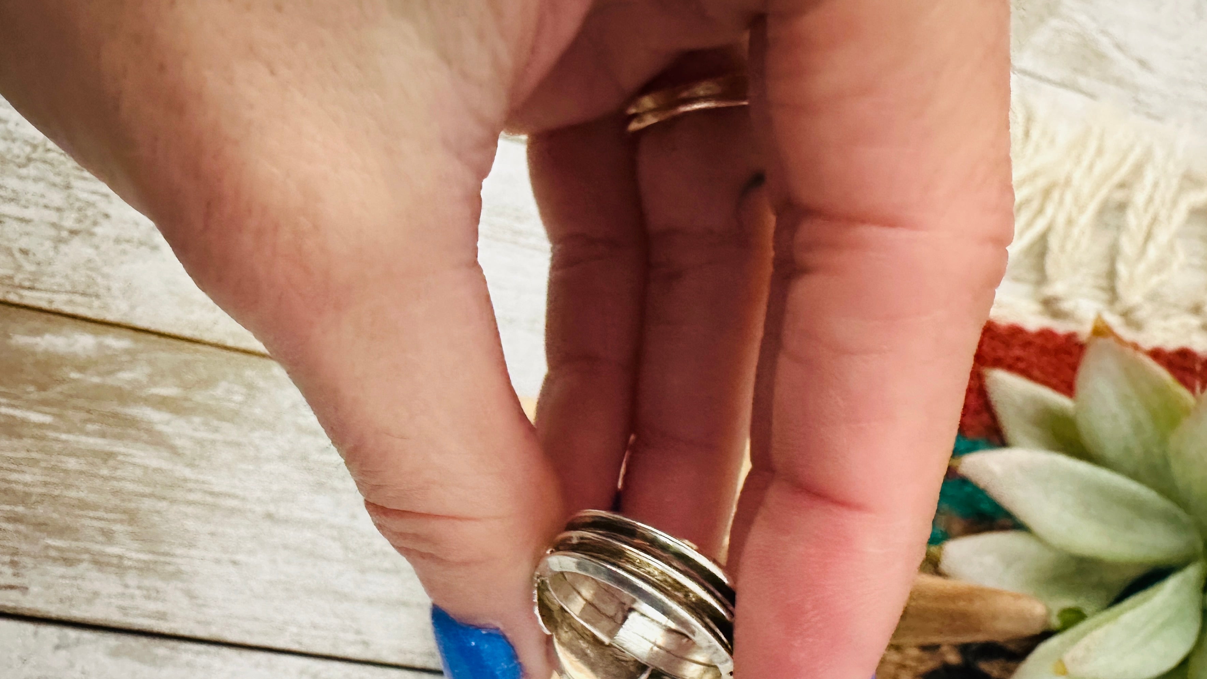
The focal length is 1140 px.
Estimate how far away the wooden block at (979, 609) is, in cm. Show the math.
Edges: (902, 612), (1048, 612)
Real span ~ 2.0 cm
Apparent span = 1048 - 902 = 146 px
Depth = focal length * real span / apparent span = 1140 * 2.0 / 146 = 15.6 cm
